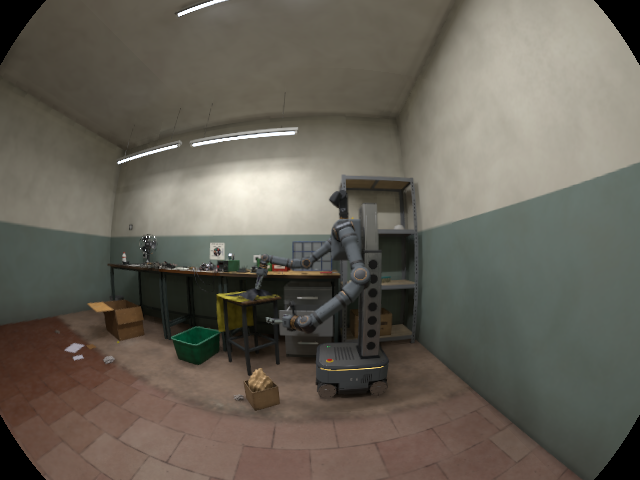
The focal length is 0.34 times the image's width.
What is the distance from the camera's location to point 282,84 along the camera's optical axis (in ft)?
6.255

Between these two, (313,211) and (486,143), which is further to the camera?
(313,211)

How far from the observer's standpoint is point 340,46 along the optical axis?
1391 millimetres

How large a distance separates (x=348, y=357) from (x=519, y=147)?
5.146 ft

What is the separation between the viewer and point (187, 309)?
237.2cm

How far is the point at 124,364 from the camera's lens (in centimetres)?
104.6

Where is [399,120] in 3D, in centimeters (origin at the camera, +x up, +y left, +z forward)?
(153.1, -101.9, 240.2)

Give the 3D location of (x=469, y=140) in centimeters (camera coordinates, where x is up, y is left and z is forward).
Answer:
(66.6, -100.1, 112.8)

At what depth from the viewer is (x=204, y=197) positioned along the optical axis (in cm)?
247.7

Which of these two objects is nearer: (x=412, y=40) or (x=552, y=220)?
(x=552, y=220)

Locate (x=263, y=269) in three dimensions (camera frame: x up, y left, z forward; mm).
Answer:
(-218, 417, 1577)

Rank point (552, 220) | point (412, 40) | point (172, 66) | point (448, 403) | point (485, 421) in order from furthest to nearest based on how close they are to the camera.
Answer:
1. point (172, 66)
2. point (412, 40)
3. point (448, 403)
4. point (485, 421)
5. point (552, 220)

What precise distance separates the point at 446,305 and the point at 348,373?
0.958m

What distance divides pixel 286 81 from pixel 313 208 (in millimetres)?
1453

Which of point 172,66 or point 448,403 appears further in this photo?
point 172,66

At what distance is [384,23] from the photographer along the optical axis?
1.080 m

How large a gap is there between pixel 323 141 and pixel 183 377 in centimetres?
278.2

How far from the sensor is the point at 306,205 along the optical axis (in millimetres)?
2445

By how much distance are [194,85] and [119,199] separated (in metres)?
2.354

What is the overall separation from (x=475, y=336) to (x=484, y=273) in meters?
0.419

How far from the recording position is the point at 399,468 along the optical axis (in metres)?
0.508

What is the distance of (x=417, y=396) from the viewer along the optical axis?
104.3 centimetres

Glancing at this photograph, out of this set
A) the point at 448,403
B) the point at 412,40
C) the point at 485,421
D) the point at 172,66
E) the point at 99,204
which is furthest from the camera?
the point at 99,204
